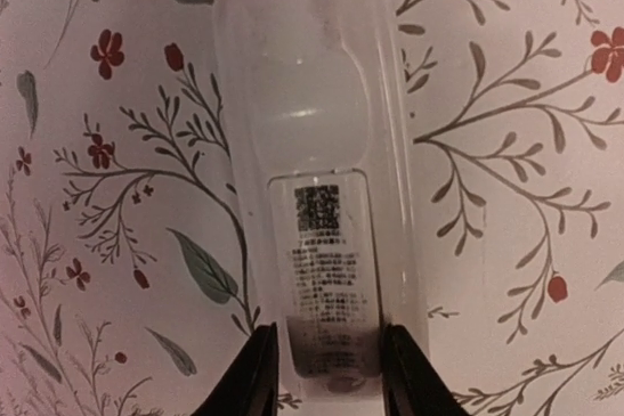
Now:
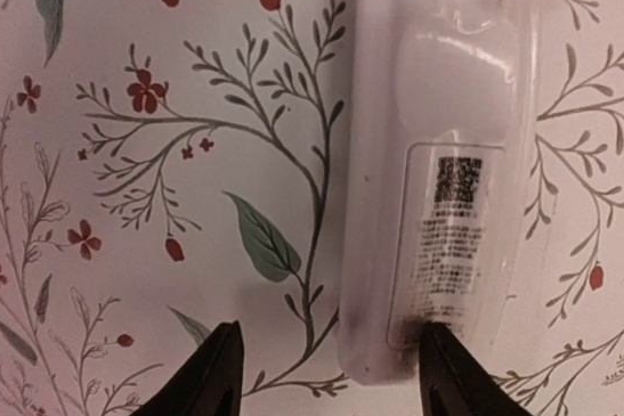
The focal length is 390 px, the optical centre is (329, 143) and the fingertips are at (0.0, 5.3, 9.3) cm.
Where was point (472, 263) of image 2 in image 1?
[355, 290]
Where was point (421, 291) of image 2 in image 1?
[310, 319]
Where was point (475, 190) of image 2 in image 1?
[338, 216]
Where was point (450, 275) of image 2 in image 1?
[336, 303]
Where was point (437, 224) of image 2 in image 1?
[309, 253]
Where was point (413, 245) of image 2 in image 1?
[289, 274]
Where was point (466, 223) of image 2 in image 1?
[338, 250]
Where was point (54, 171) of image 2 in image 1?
[49, 221]
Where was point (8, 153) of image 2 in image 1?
[16, 208]
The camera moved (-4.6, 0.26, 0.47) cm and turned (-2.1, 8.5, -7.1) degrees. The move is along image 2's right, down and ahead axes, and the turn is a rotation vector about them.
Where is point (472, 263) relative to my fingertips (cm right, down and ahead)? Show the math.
Match in image 1: (355, 290)
Lens distortion: large, but it has little effect on this depth
Corrected for the turn = (355, 290) rotated by (2.1, -8.5, 7.1) degrees = (280, 273)
Parallax in x = 280 - 472 = -192 px
Pixels from centre = 280 - 329 = -49 px
Depth = (focal length * move right - pixels from centre * move ahead) / parallax = (390 * (-4.6) - (-49) * 0.47) / (-192) = (-1794 - (-23.03)) / (-192) = -1770.97 / (-192) = 9.2 cm
Right of the camera ~ 3.7 cm
Down from the camera ~ 3.1 cm
Offset = (right, down, depth) - fingertips = (3.7, 3.1, 9.2) - (0.0, 5.3, 9.3) = (3.7, -2.2, -0.1) cm
Between the fingers? no
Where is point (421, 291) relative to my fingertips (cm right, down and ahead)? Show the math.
Match in image 1: (310, 319)
Lens distortion: large, but it has little effect on this depth
Corrected for the turn = (310, 319) rotated by (2.1, -8.5, 7.1) degrees = (231, 299)
Parallax in x = 231 - 421 = -190 px
Pixels from centre = 231 - 329 = -98 px
Depth = (focal length * move right - pixels from centre * move ahead) / parallax = (390 * (-4.6) - (-98) * 0.47) / (-190) = (-1794 - (-46.06)) / (-190) = -1747.94 / (-190) = 9.2 cm
Right of the camera ~ 2.3 cm
Down from the camera ~ 3.7 cm
Offset = (right, down, depth) - fingertips = (2.3, 3.7, 9.2) - (0.0, 5.3, 9.3) = (2.3, -1.6, -0.1) cm
Between the fingers? maybe
